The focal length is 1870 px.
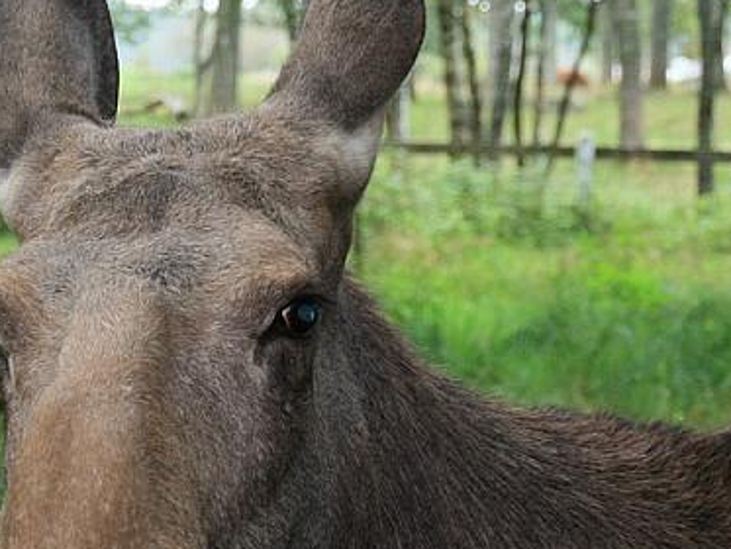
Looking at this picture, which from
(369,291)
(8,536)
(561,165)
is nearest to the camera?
(8,536)

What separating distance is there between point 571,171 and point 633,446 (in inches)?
1015

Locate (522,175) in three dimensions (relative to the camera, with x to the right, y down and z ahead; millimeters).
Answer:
(1803, -1139, 22039)

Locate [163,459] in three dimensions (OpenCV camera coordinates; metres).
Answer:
(-0.25, 0.23, 2.29)

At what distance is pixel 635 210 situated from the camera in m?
21.1

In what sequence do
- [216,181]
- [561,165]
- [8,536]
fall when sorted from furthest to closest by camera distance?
[561,165]
[216,181]
[8,536]

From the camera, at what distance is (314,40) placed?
3006mm

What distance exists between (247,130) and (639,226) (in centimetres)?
1736

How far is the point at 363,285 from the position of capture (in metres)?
3.29

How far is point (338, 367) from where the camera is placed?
9.33ft

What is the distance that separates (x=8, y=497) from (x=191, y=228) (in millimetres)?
511

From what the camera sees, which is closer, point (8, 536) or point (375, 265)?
point (8, 536)

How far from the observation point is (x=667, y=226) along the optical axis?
2011 cm

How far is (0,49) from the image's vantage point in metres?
3.21

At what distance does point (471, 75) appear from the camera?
1010 inches

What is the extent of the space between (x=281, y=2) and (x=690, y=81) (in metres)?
29.4

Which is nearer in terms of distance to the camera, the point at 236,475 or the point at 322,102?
the point at 236,475

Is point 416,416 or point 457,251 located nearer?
point 416,416

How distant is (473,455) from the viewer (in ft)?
10.1

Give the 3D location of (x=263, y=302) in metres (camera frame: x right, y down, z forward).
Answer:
(-0.14, 0.04, 2.49)

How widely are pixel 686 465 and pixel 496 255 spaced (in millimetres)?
14232

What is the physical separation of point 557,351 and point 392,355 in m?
8.19

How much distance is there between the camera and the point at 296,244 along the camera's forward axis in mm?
2668
